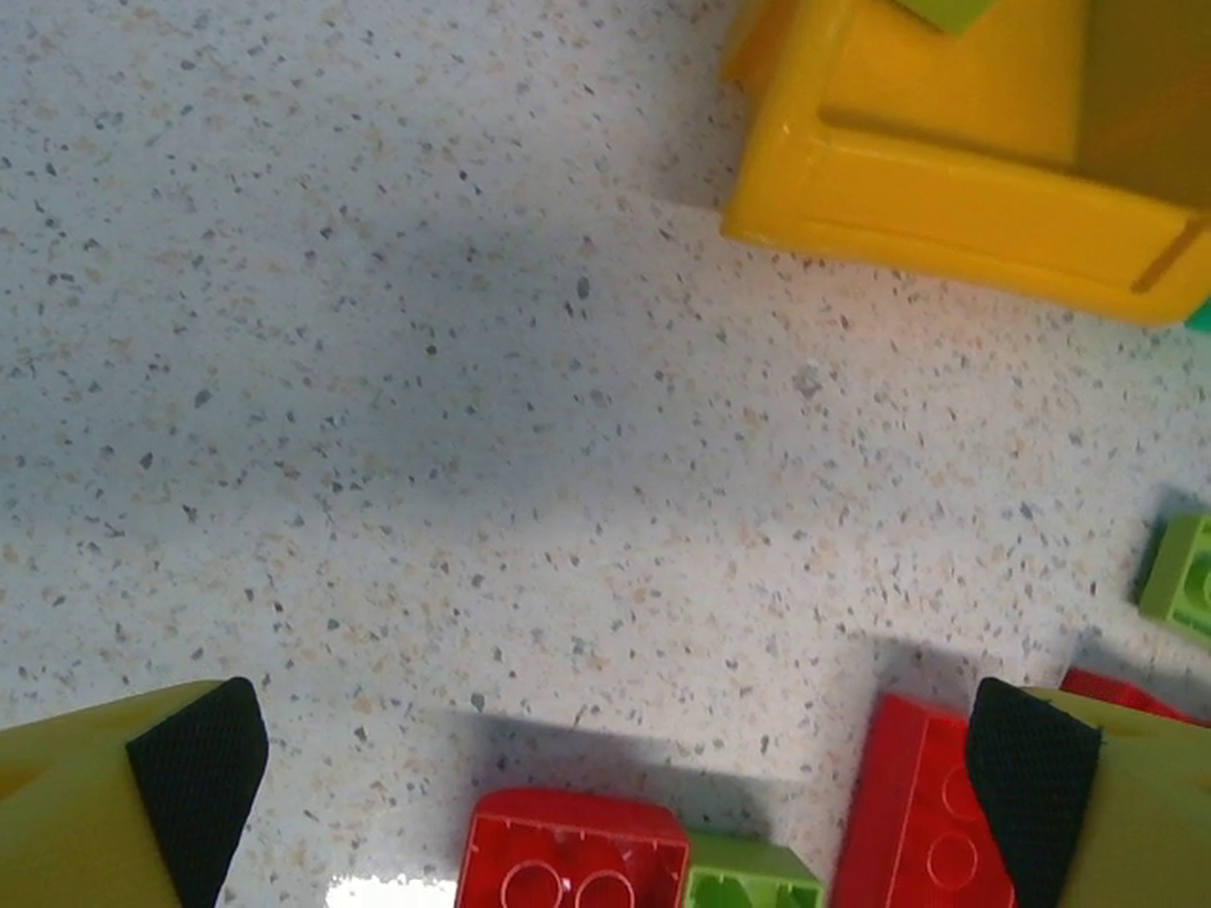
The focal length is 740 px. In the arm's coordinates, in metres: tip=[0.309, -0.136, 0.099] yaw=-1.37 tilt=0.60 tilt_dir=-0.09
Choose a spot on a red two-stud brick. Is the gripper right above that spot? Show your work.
Red two-stud brick: pixel (574, 855)
Spot straight below the gripper: (547, 629)
Error right in the picture ≈ 0.005 m
Error up in the picture ≈ -0.047 m
Picture right, in the arm's axes = (cos(yaw), sin(yaw)) = (cos(-1.37), sin(-1.37)) = (0.199, -0.980)
Picture up, in the arm's axes = (-sin(yaw), cos(yaw)) = (0.980, 0.199)
Move = error right × picture right + error up × picture up = 0.005 × (0.199, -0.980) + (-0.047) × (0.980, 0.199) = (-0.045, -0.014) m
Target = tip + move = (0.309, -0.136) + (-0.045, -0.014) = (0.264, -0.150) m
Length of the move = √((-0.045)² + (-0.014)²) = 0.047 m
Lined up (within 0.02 m)? 0.047 ≥ 0.02, so no
